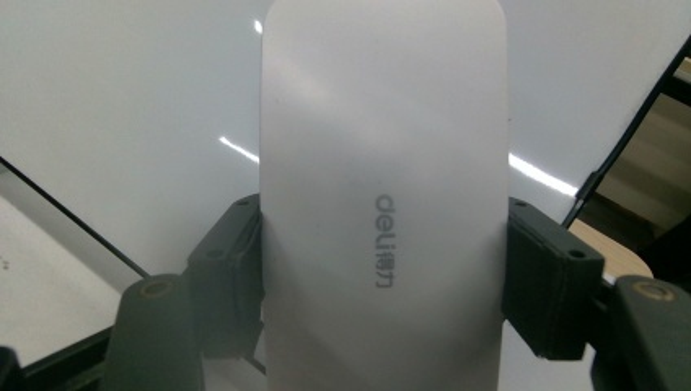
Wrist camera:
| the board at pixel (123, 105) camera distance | 0.183 m. |
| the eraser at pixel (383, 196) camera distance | 0.083 m. |
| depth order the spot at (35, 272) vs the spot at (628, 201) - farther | The spot at (628, 201). |
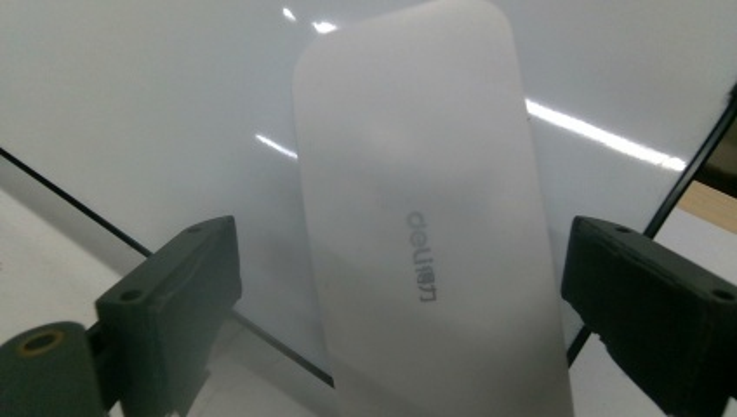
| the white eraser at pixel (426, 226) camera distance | 0.119 m. |
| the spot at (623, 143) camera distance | 0.112 m. |
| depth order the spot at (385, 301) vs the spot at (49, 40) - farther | The spot at (49, 40). |
